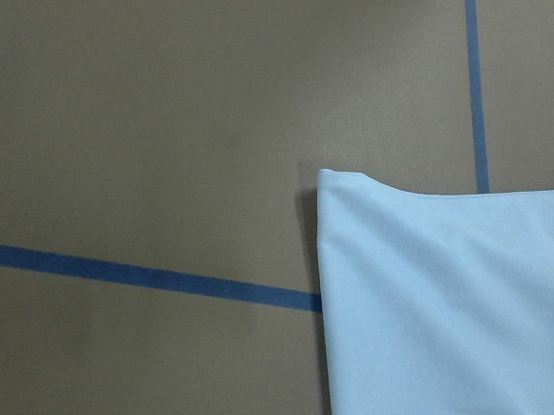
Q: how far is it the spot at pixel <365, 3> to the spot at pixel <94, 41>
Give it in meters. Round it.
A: 0.20 meters
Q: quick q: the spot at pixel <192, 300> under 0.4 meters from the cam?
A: yes
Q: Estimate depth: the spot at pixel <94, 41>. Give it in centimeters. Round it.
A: 27 centimeters
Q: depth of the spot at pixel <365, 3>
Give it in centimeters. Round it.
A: 34 centimeters
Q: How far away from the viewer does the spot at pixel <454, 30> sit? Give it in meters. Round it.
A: 0.35 meters
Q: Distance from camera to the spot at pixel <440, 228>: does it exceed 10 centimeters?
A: yes
